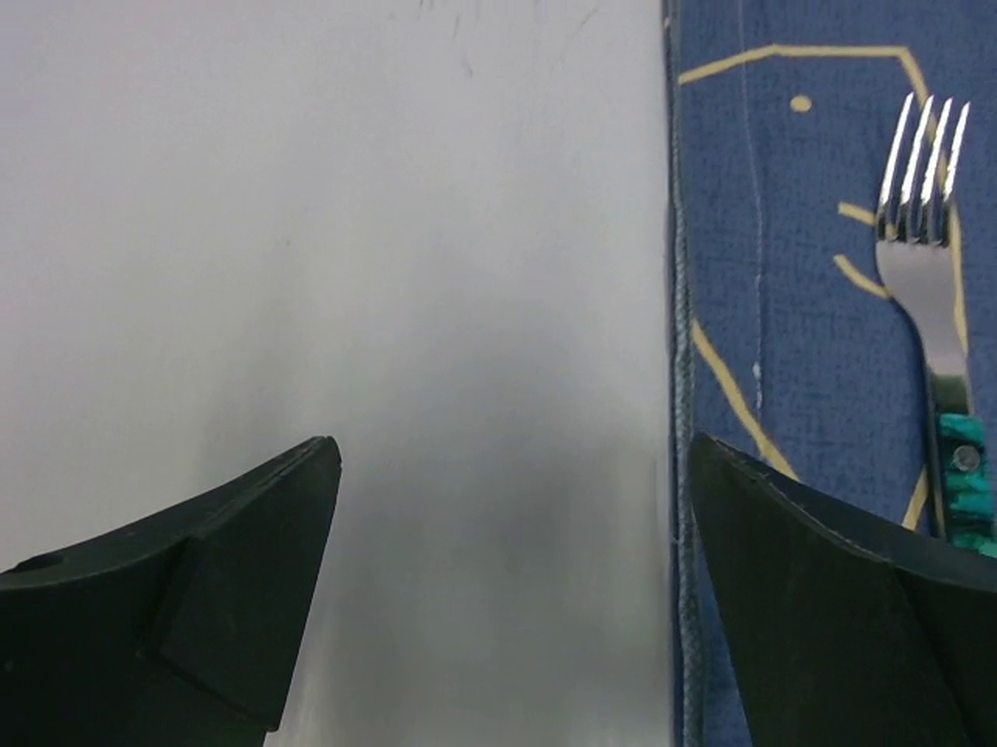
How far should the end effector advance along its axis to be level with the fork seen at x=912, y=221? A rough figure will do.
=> 8 cm
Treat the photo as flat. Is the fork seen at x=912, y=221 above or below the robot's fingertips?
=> above
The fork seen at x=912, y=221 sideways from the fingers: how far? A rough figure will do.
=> 13 cm to the right
